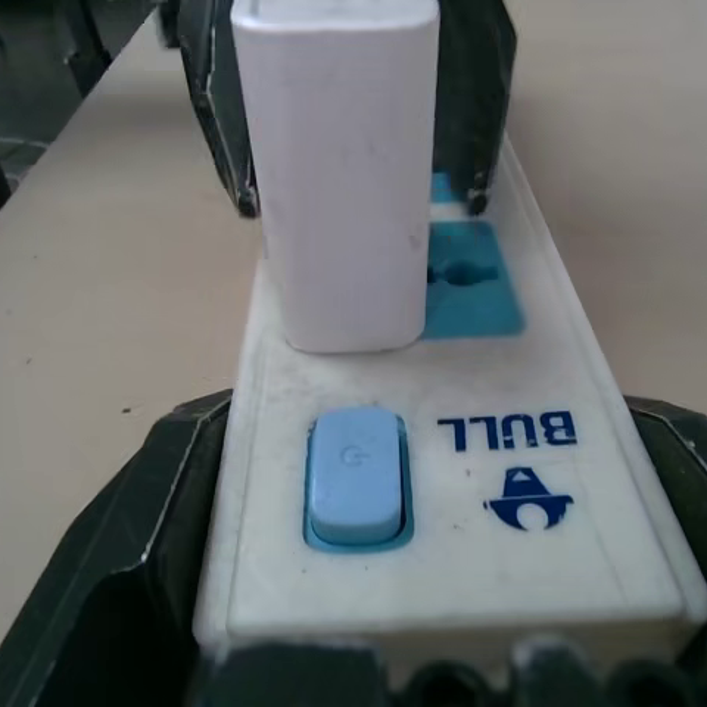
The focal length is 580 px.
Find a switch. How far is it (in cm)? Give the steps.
Position in the image: (355, 473)
Edges: (354, 408), (354, 547)
Apparent span = 547 − 408 = 139 px
True span ≈ 1.8 cm
Depth = focal length × true span / apparent span = 580 × 1.8 / 139 = 7.5 cm
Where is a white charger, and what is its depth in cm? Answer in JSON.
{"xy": [339, 177], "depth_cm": 7.1}
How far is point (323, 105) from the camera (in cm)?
6.6
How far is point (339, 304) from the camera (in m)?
0.083
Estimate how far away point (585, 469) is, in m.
0.073
